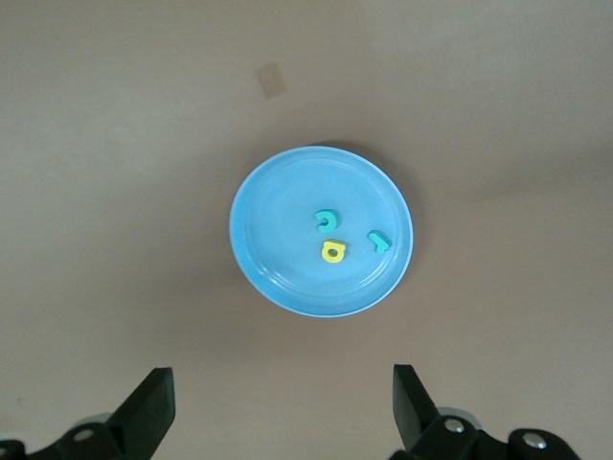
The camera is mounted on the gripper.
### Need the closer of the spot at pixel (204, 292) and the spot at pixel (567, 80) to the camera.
The spot at pixel (567, 80), I think.

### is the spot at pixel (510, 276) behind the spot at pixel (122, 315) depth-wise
Nope.

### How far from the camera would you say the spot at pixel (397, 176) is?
About 0.383 m from the camera.

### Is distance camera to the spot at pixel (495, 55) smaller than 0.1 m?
Nope.

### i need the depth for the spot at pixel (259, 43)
The depth is 0.356 m.

